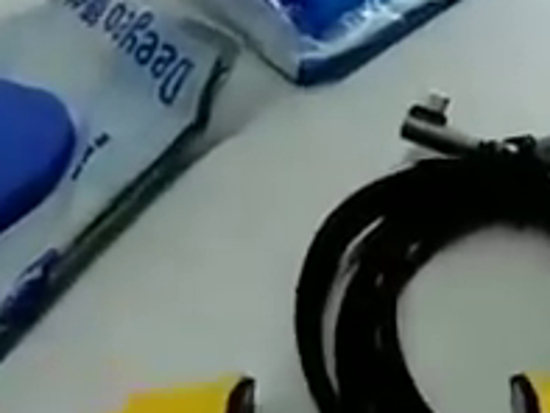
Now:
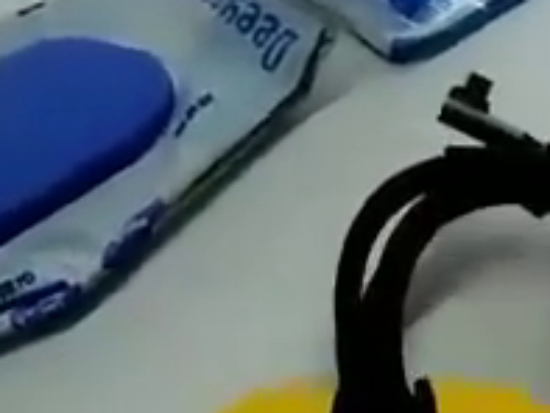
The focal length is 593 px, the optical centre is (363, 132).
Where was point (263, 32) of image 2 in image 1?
[161, 62]
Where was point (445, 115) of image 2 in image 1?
moved
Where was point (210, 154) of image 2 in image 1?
[104, 198]
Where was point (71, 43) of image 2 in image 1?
out of view
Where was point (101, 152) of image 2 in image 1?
[1, 199]
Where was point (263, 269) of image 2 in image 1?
[162, 318]
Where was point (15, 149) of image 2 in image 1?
out of view
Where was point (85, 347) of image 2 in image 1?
out of view
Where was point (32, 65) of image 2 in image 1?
out of view
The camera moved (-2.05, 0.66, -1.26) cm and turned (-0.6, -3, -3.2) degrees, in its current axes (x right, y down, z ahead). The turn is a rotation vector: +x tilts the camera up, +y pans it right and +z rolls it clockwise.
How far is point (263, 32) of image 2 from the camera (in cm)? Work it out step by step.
Match in image 1: (161, 62)
Lens distortion: too large to triangulate
Estimated depth ≈ 20.2 cm
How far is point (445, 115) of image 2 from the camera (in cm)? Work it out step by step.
Match in image 1: it moved, so can't triangulate
Estimated depth ≈ 16.4 cm
